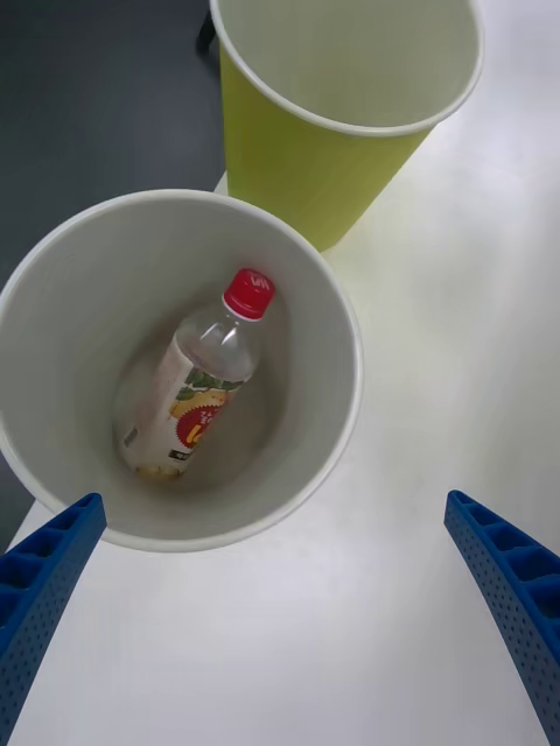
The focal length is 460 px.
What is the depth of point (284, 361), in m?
0.397
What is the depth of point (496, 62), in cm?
67.0
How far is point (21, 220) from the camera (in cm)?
123.4
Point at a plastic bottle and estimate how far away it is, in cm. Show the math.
Pixel: (210, 356)
Edge pixels: (164, 355), (234, 392)
Span in the image = √((234 − 164)² + (392 − 355)²) = 79 px
Physical span ≈ 6.1 cm
Distance = focal length × physical span ÷ span in the image = 460 × 6.1 ÷ 79 = 35.5 cm
